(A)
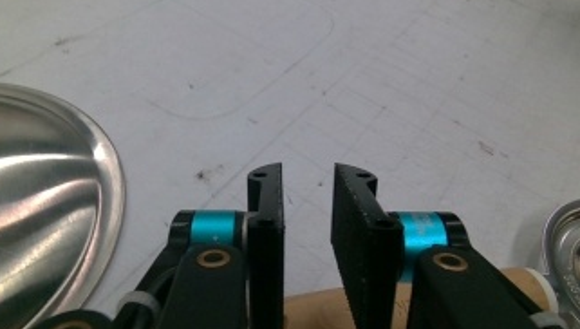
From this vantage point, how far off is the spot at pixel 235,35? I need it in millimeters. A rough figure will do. Around 241 mm
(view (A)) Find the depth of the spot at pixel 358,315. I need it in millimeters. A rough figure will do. Around 84 mm
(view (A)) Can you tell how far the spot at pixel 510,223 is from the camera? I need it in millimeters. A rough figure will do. Around 181 mm
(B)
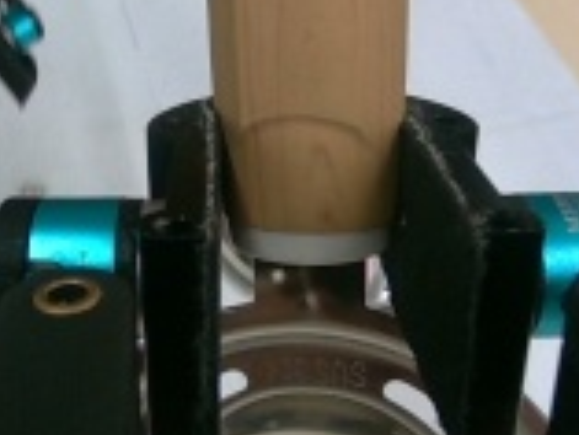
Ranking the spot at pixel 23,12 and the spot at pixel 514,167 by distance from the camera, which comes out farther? The spot at pixel 514,167
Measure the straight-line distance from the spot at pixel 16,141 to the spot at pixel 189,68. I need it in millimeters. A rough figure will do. Around 113 mm
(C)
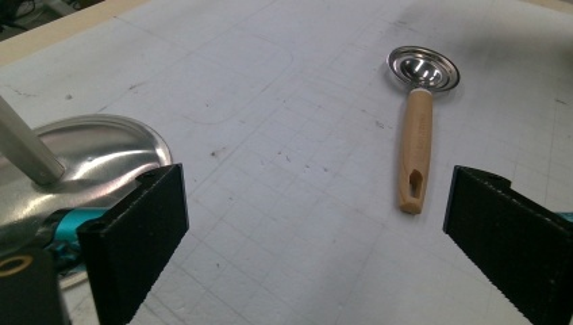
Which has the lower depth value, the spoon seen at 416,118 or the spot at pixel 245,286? The spot at pixel 245,286
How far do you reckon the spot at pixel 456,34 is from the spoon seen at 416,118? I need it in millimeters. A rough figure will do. Around 212 mm
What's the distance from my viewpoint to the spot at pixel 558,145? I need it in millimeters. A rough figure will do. Around 260 mm
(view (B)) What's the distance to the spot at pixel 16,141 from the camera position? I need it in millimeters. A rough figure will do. Around 436 mm
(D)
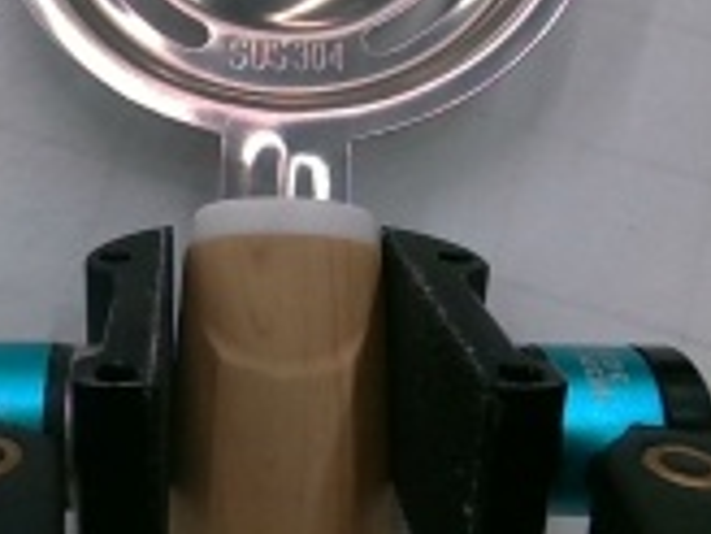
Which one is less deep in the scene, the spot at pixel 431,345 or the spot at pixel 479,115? The spot at pixel 431,345
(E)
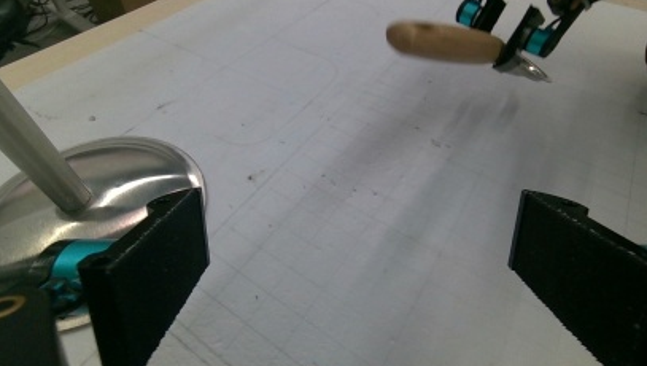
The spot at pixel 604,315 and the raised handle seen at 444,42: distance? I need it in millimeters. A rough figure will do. Around 178 mm
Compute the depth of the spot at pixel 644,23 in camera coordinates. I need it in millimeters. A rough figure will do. Around 419 mm
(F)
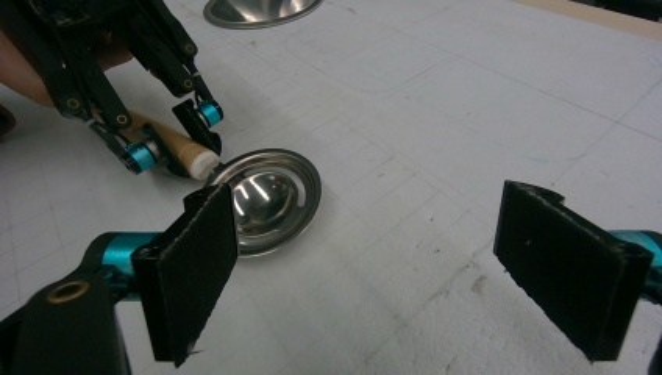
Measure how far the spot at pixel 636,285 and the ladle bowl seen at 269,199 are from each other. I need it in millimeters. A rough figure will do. Around 159 mm
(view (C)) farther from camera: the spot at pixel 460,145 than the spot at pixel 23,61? No
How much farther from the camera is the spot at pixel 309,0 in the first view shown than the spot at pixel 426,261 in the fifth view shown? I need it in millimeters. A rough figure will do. 73 mm
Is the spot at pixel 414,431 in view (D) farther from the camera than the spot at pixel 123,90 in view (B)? No
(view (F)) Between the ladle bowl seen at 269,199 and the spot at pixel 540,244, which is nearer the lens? The spot at pixel 540,244
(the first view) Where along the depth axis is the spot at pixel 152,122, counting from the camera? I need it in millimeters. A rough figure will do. Around 185 mm
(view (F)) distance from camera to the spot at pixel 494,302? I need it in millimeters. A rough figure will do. Around 153 mm
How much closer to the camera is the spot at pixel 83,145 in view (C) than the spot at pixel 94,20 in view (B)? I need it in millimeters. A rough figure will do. 270 mm
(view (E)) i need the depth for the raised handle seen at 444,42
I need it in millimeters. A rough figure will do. Around 203 mm
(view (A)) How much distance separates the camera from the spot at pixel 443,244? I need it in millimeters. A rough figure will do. Around 76 mm
